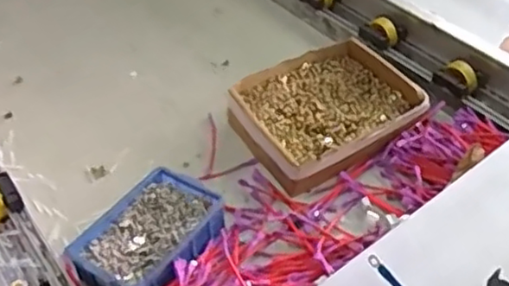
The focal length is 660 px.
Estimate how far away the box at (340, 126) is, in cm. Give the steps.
Edge pixels: (252, 156), (402, 72)
True size ≈ 22.7 cm
Apparent size = √((402 - 252)² + (156 - 72)²) = 172 px
Depth = focal length · true size / apparent size = 660 · 22.7 / 172 = 87.1 cm
